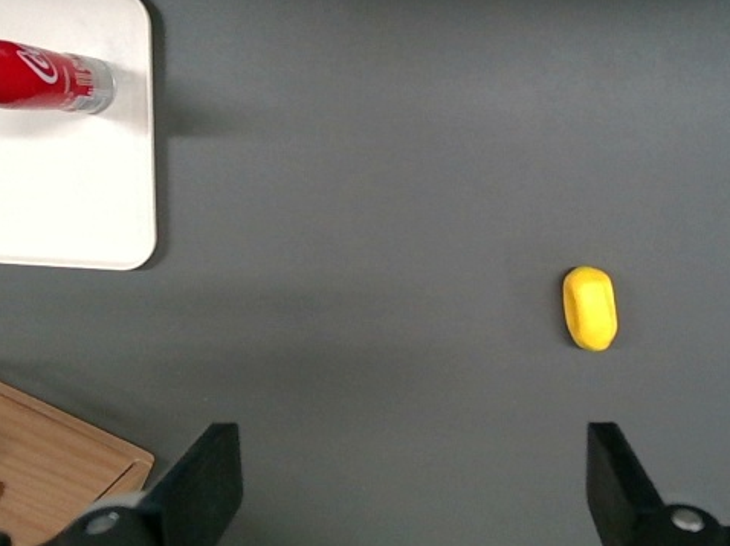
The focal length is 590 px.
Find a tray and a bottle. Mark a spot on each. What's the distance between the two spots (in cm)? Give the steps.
Tray: at (51, 186), depth: about 56.8 cm
Bottle: at (11, 75), depth: about 43.2 cm
Gap across the image: about 9.5 cm
Depth gap = 56.8 - 43.2 = 13.6 cm
Straight-line distance = sqrt(gap across the image^2 + depth gap^2) = sqrt(9.5^2 + 13.6^2) = 16.6 cm
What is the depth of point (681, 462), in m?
0.615
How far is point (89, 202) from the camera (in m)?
0.570
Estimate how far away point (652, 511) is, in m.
0.100
